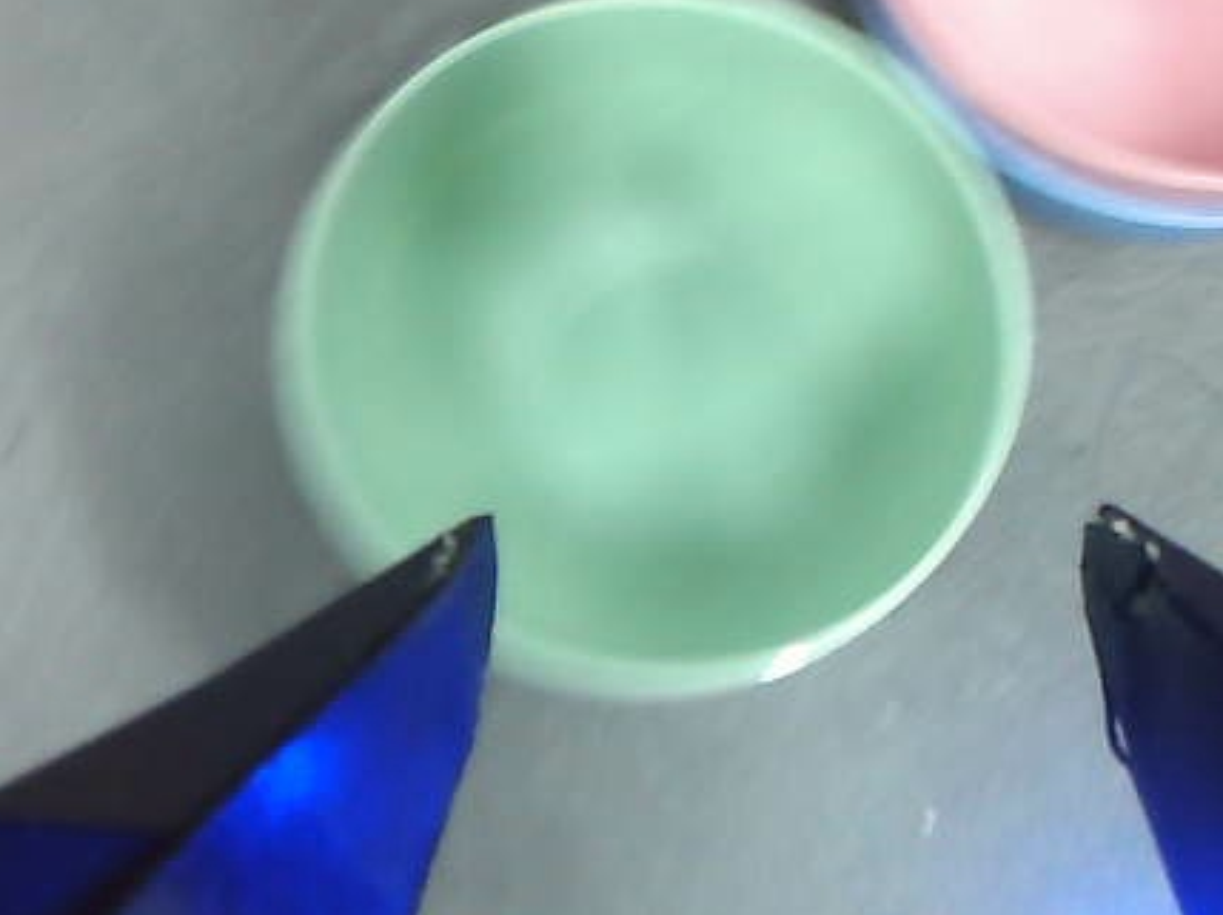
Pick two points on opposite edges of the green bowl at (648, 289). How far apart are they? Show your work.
True size ~ 15.0 cm
Edges: (412, 82), (888, 609)
Size in pixels = sqrt((888 - 412)**2 + (609 - 82)**2) = 710 px
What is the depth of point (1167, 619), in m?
0.093
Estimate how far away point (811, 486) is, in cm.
31.2
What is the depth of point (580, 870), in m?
0.055
